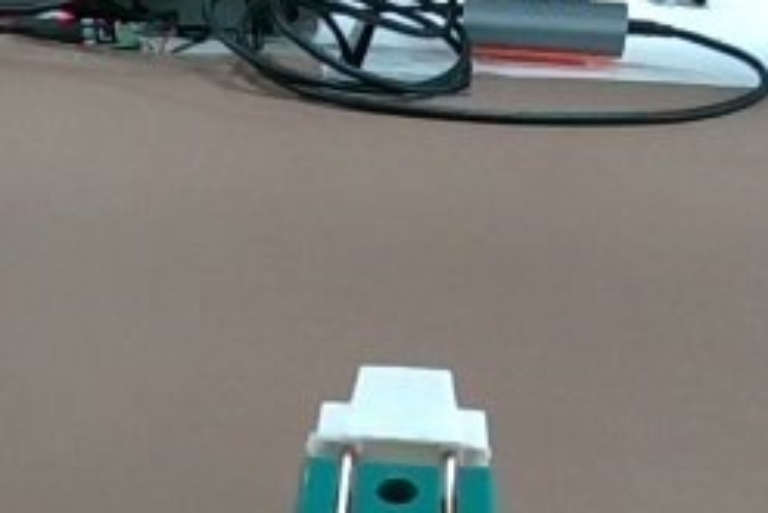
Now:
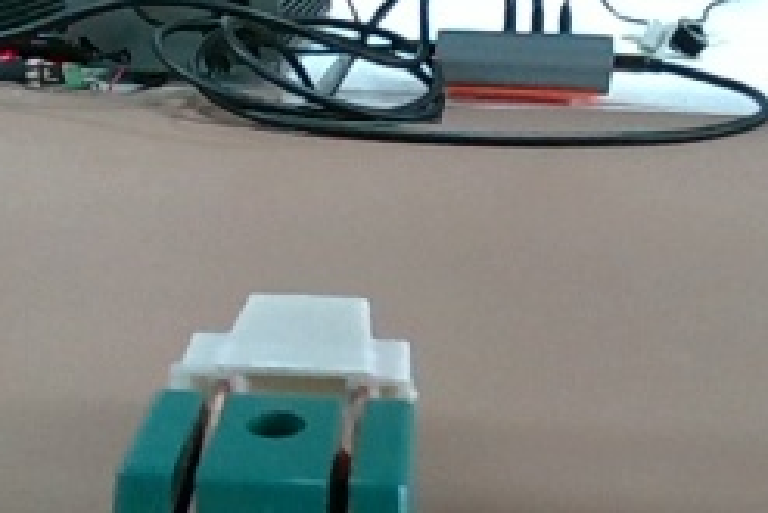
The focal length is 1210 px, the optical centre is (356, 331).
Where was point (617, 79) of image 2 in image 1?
[630, 43]
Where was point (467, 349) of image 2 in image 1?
[507, 354]
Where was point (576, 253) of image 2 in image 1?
[595, 250]
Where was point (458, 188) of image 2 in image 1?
[489, 175]
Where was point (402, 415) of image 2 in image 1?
[485, 480]
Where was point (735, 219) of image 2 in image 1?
[733, 212]
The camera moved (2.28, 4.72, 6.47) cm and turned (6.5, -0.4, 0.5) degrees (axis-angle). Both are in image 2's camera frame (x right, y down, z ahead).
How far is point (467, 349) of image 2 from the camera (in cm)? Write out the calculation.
Match in image 1: (507, 354)
Lens distortion: small
Corrected for the turn = (507, 354) rotated by (-6.5, 0.4, -0.5) degrees = (518, 491)
Parallax in y = 491 − 349 = 142 px
Pixels from centre = 491 − 331 = 160 px
Depth = (focal length × move down − pixels from centre × move ahead) / parallax = (1210 × 4.72 − 160 × 6.47) / 142 = (5711.2 − 1035.2) / 142 = 4676 / 142 = 32.9 cm
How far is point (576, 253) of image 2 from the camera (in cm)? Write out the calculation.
Match in image 1: (595, 250)
Lens distortion: small
Corrected for the turn = (595, 250) rotated by (-6.5, 0.4, -0.5) degrees = (603, 385)
Parallax in y = 385 − 253 = 132 px
Pixels from centre = 385 − 331 = 54 px
Depth = (focal length × move down − pixels from centre × move ahead) / parallax = (1210 × 4.72 − 54 × 6.47) / 132 = (5711.2 − 349.38) / 132 = 5361.82 / 132 = 40.6 cm
